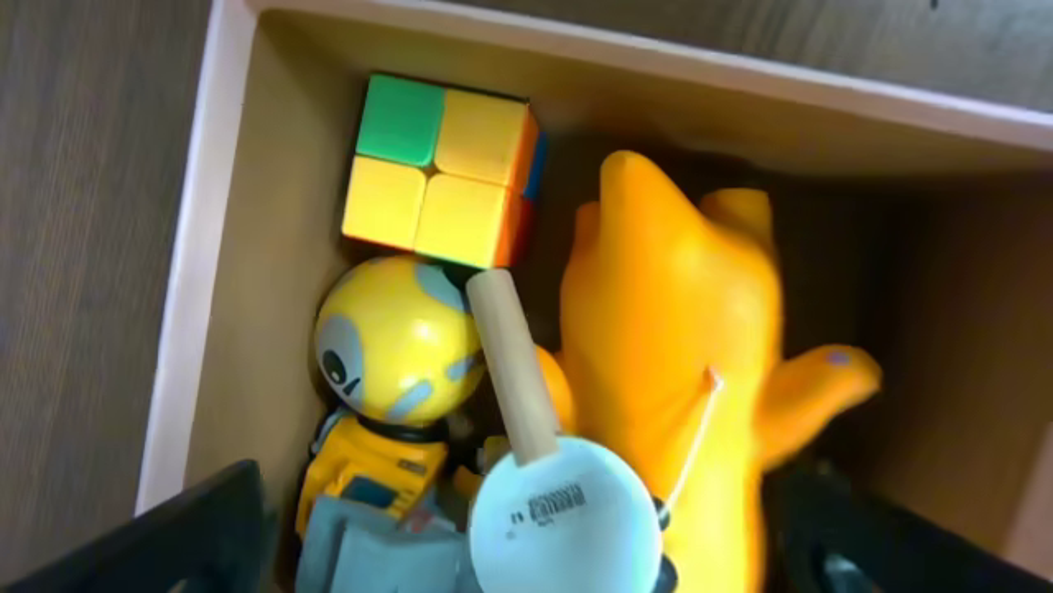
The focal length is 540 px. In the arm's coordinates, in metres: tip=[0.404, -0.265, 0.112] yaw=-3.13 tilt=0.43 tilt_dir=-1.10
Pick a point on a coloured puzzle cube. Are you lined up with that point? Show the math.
Coloured puzzle cube: at (451, 142)
Spot straight below the gripper: (568, 398)
Error right in the picture ≈ -0.035 m
Error up in the picture ≈ 0.075 m
Picture right, in the arm's axes = (cos(yaw), sin(yaw)) = (cos(-3.13), sin(-3.13)) = (-1.000, -0.012)
Picture up, in the arm's axes = (-sin(yaw), cos(yaw)) = (0.012, -1.000)
Move = error right × picture right + error up × picture up = -0.035 × (-1.000, -0.012) + 0.075 × (0.012, -1.000) = (0.036, -0.075) m
Goal = tip + move = (0.404, -0.265) + (0.036, -0.075) = (0.440, -0.340) m
Length of the move = √(0.036² + (-0.075)²) = 0.083 m
Lined up (within 0.02 m)? 0.083 ≥ 0.02, so no
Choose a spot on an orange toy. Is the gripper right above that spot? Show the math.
Orange toy: at (670, 310)
Spot straight below the gripper: (568, 398)
Error right in the picture ≈ 0.028 m
Error up in the picture ≈ 0.028 m
Picture right, in the arm's axes = (cos(yaw), sin(yaw)) = (cos(-3.13), sin(-3.13)) = (-1.000, -0.012)
Picture up, in the arm's axes = (-sin(yaw), cos(yaw)) = (0.012, -1.000)
Move = error right × picture right + error up × picture up = 0.028 × (-1.000, -0.012) + 0.028 × (0.012, -1.000) = (-0.028, -0.028) m
Goal = tip + move = (0.404, -0.265) + (-0.028, -0.028) = (0.376, -0.293) m
Length of the move = √((-0.028)² + (-0.028)²) = 0.040 m
Lined up (within 0.02 m)? 0.040 ≥ 0.02, so no
